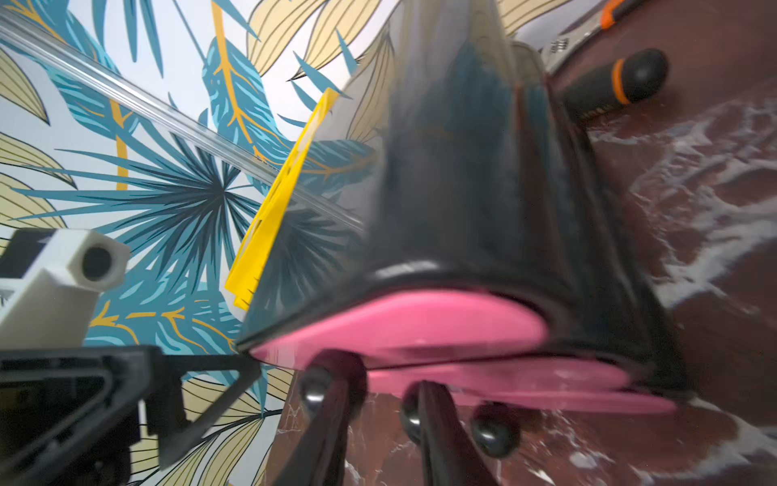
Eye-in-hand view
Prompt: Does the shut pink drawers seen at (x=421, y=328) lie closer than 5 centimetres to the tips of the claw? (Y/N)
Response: Y

